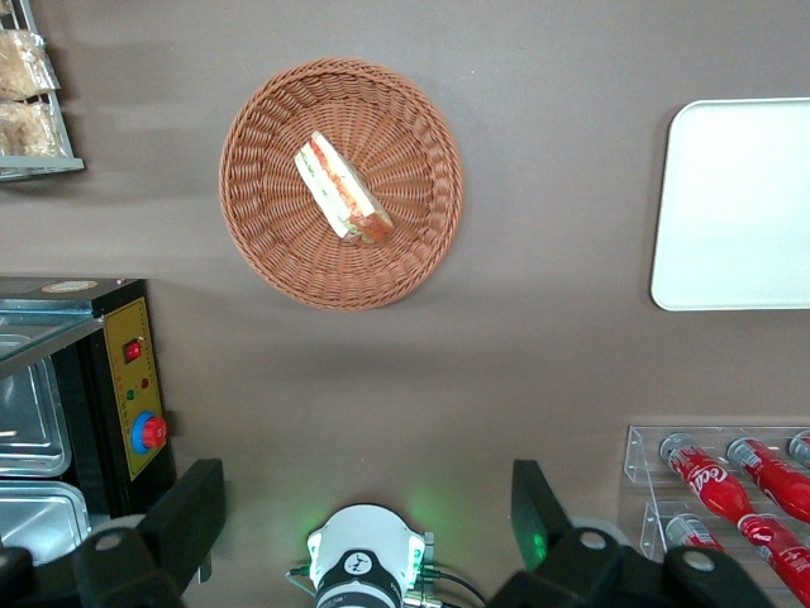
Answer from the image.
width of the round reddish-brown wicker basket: 29cm
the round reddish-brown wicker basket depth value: 64cm
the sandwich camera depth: 54cm
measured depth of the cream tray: 63cm
